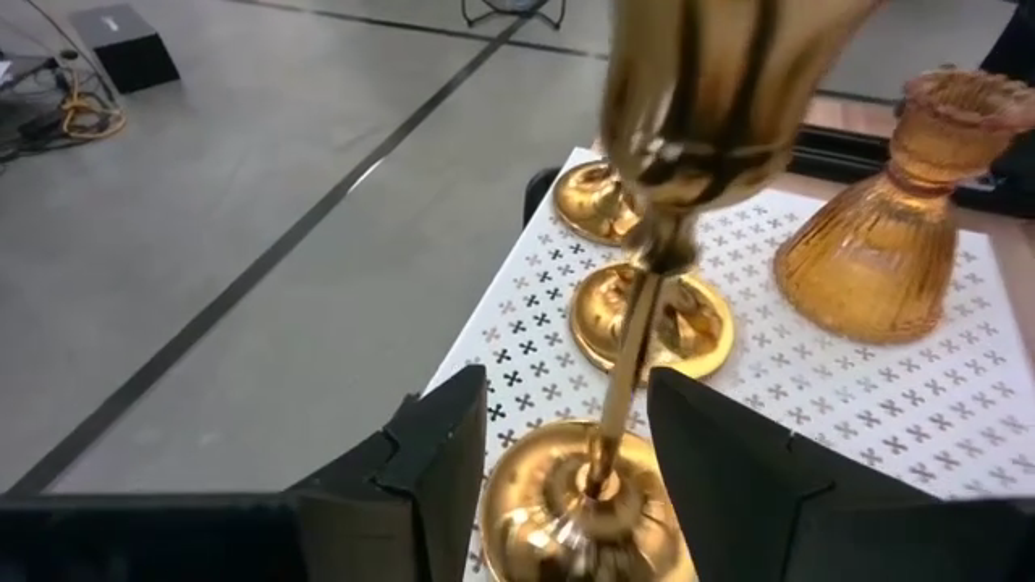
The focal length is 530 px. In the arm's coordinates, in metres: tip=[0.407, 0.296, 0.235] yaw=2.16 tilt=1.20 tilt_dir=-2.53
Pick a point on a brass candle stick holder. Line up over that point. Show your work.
Brass candle stick holder: pixel (720, 62)
Where the gripper would land: (569, 520)
Gap right in the image ~ 0.017 m
Gap up in the image ~ -0.004 m
Image right, in the arm's axes = (cos(yaw), sin(yaw)) = (cos(2.16), sin(2.16)) = (-0.556, 0.831)
Image up, in the arm's axes = (-sin(yaw), cos(yaw)) = (-0.831, -0.556)
Move = gap right * image right + gap up * image up = 0.017 * (-0.556, 0.831) + (-0.004) * (-0.831, -0.556) = (-0.006, 0.016) m
Goal = tip + move = (0.407, 0.296) + (-0.006, 0.016) = (0.401, 0.312) m
Distance to move = sqrt((-0.006)**2 + 0.016**2) = 0.017 m
Lined up before the move (within 0.02 m)? 0.017 < 0.02, so yes
